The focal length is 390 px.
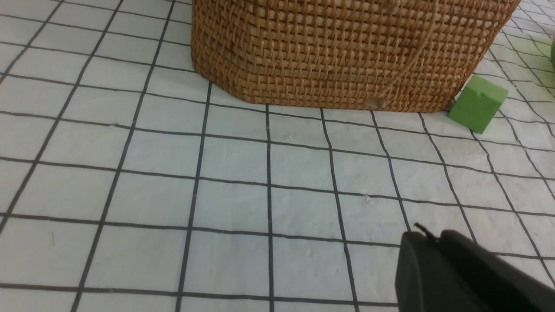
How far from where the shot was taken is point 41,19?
1.115 ft

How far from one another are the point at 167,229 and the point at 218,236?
29 mm

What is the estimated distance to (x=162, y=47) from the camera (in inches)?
13.78

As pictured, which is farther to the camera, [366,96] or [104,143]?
[366,96]

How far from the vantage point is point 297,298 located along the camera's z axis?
0.21 meters

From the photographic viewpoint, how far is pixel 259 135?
0.30m

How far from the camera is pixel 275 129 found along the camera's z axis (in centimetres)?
30.6

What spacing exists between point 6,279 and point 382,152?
25.6 cm

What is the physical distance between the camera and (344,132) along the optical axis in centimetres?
32.2

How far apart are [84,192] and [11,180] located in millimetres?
41

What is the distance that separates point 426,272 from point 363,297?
143 mm

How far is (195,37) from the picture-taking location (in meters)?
0.32

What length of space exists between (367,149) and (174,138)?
149 mm

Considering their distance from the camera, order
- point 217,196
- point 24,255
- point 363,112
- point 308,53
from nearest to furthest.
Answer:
point 24,255
point 217,196
point 308,53
point 363,112

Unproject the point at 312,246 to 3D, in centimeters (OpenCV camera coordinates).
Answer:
(2.0, 5.2, 23.9)

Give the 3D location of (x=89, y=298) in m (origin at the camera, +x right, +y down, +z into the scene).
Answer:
(-0.093, 0.067, 0.192)

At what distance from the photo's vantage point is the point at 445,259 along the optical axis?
0.318 ft

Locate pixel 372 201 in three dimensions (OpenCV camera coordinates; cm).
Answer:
(6.5, 2.8, 27.5)

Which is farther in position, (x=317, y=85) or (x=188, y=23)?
(x=188, y=23)

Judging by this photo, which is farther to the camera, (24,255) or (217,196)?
(217,196)

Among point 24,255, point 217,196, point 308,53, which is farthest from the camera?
point 308,53

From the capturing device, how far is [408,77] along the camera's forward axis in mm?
330

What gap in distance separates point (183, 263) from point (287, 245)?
2.43 inches
